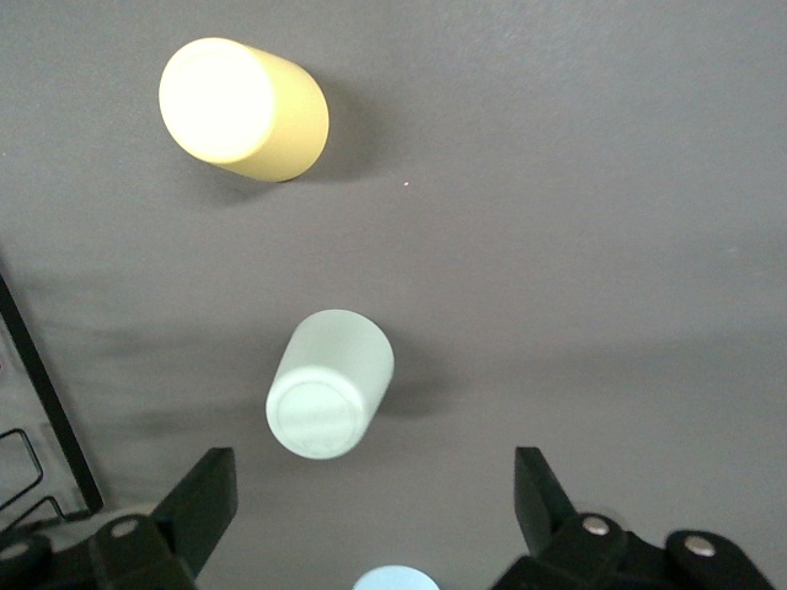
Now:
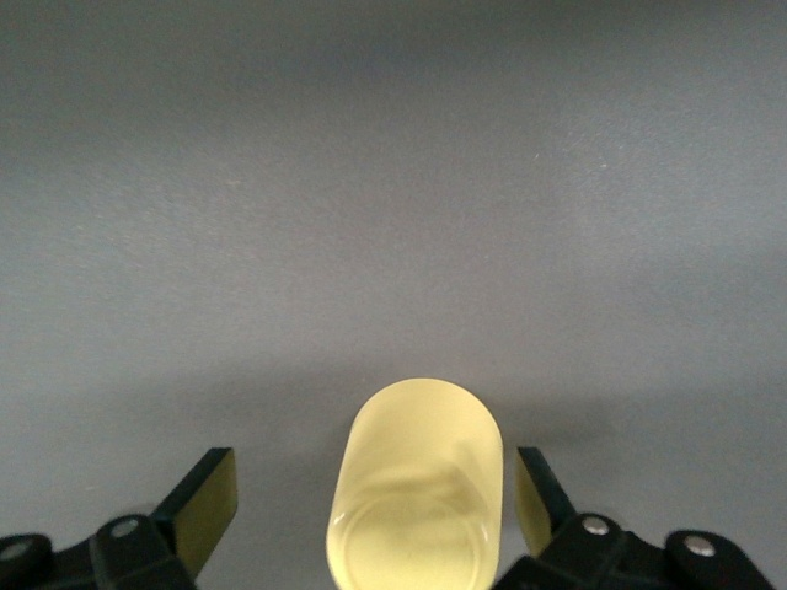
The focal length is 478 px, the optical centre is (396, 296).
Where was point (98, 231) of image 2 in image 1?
out of view
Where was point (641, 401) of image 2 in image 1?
[431, 77]
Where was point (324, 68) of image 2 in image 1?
out of view
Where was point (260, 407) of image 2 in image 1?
[135, 80]
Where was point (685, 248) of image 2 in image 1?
out of view
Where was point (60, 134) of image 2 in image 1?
out of view
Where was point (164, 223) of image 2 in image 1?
out of view
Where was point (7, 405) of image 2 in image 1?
out of view
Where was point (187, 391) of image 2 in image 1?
[74, 65]
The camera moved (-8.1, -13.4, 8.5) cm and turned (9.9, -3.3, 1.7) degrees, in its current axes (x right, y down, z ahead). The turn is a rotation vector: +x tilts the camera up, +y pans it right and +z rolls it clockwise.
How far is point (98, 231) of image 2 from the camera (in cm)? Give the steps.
Same point in image 1: out of view, so can't triangulate
Estimated depth ≈ 24.1 cm
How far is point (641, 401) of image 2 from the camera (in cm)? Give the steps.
Same point in image 1: (431, 77)
Lens distortion: small
Corrected for the turn = (431, 77) rotated by (-9.9, 3.3, -1.7) degrees = (451, 168)
Disparity in y = 168 − 401 = -233 px
Pixels from centre = 168 − 296 = -128 px
Depth = (focal length × move down − pixels from centre × move ahead) / disparity = (478 × (-13.4) − (-128) × 8.5) / (-233) = (-6405.2 − (-1088)) / (-233) = -5317.2 / (-233) = 22.8 cm
